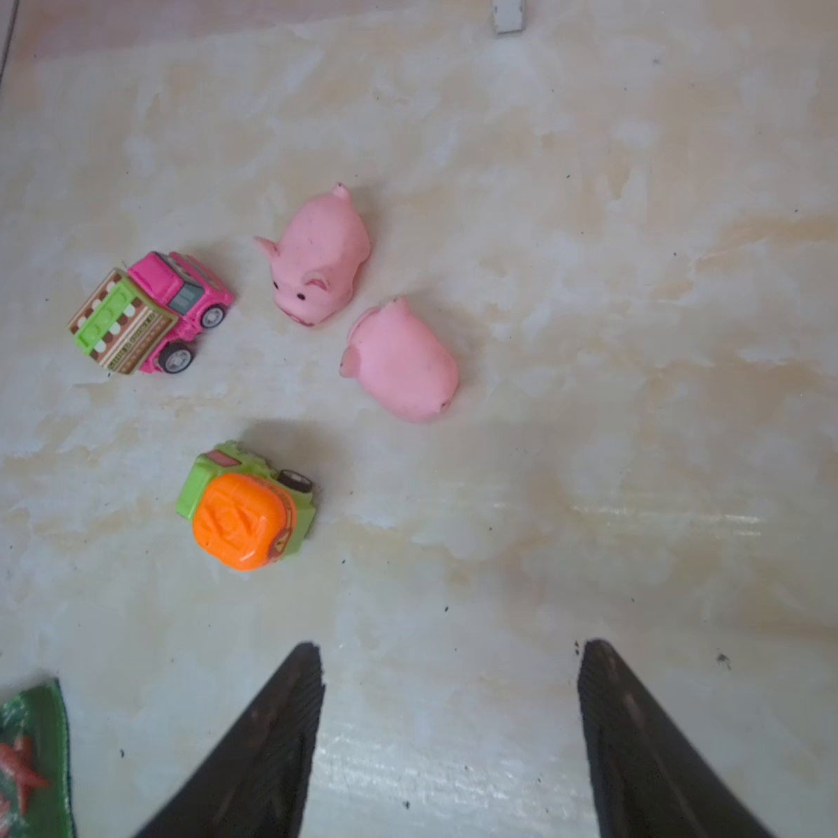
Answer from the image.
In 'from the camera, the soft pink pig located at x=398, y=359 is on the ___ of the pink truck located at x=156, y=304', which option is correct, right or left?
a: right
b: left
a
Would the pink truck be on the left or right hand side of a person looking over the camera's shoulder?
a: right
b: left
b
